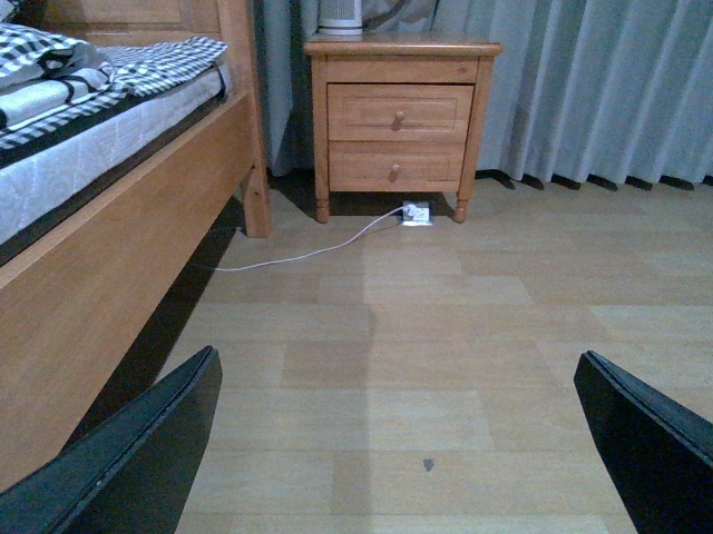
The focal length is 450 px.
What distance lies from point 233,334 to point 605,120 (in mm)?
1377

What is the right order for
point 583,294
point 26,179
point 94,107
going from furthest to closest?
point 583,294
point 94,107
point 26,179

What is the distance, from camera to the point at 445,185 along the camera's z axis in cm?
125.8

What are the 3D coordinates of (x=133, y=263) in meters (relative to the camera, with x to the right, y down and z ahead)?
(-0.267, -0.012, 0.530)

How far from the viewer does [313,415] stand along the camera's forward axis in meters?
0.73

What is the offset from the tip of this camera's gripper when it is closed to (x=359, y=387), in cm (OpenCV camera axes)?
(-0.3, 18.0, 68.1)

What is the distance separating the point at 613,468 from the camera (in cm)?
8.8

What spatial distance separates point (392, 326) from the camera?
92.5 centimetres

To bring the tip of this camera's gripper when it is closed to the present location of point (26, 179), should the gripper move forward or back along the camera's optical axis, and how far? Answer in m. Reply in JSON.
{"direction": "forward", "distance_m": 0.264}

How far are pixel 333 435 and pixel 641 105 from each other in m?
1.45

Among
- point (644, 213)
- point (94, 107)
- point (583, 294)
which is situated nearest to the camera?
point (94, 107)

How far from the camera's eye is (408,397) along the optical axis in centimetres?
76.2

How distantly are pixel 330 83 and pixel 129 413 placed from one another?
115.5 centimetres

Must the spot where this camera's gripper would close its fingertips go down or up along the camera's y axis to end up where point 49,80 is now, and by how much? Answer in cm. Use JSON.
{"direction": "up", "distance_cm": 22.3}

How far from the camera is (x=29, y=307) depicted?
35.8cm

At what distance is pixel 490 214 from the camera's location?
140.0 cm

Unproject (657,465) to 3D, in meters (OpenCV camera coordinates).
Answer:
(0.053, 0.034, 0.077)

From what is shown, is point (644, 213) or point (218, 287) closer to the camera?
point (218, 287)

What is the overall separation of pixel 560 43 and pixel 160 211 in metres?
1.32

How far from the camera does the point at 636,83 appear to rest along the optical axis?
1412 mm

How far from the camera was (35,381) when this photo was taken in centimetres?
36.8

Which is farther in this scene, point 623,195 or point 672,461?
point 623,195

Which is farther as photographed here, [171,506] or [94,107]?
[94,107]

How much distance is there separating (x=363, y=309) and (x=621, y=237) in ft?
2.73

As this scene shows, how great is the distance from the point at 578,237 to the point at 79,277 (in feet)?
4.10

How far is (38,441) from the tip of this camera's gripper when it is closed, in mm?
407

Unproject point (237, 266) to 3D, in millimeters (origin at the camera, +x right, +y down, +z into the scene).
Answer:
(-298, -18, 1122)
